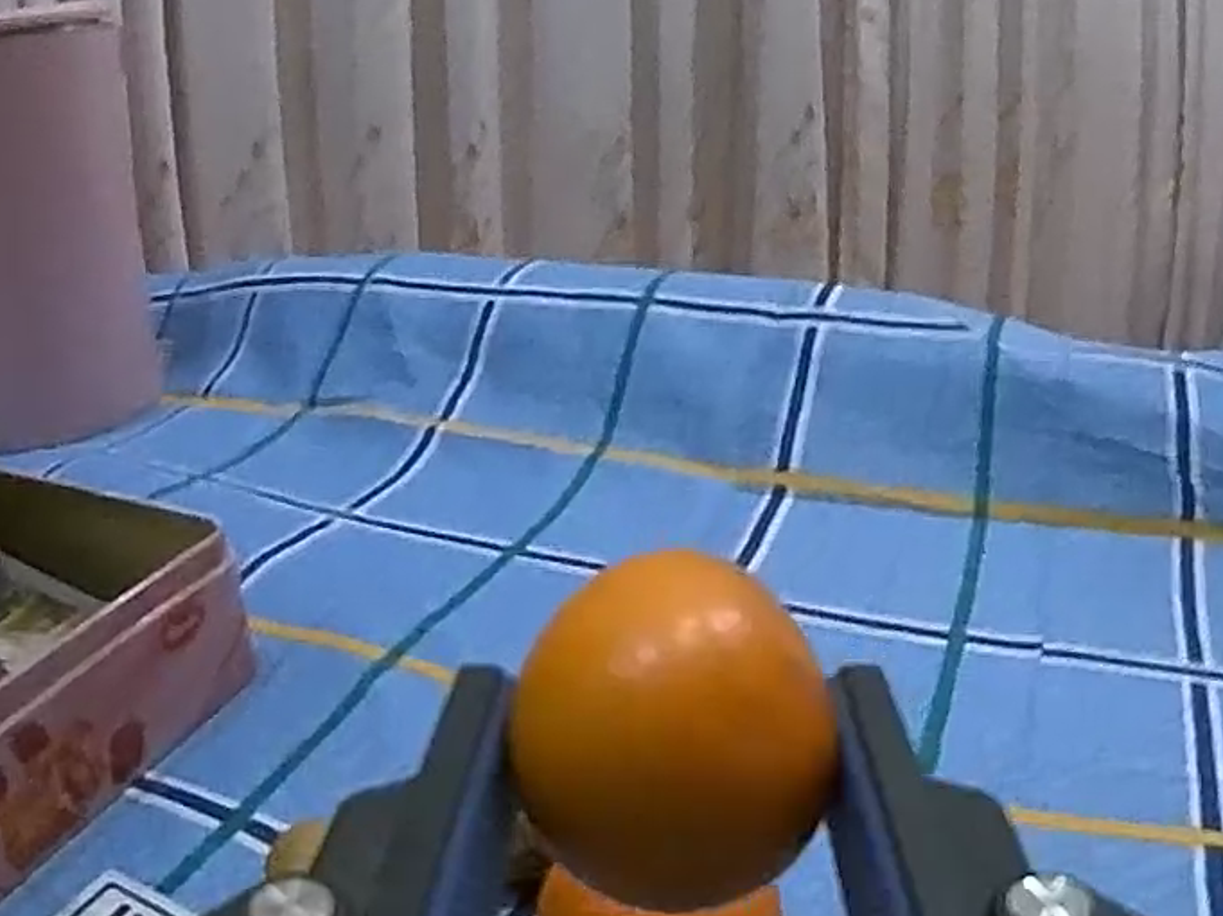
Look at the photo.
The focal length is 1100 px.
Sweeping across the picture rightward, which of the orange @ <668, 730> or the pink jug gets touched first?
the pink jug
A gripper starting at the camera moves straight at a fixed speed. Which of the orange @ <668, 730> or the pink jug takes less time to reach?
the orange
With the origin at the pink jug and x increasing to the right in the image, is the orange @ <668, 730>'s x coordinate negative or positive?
positive
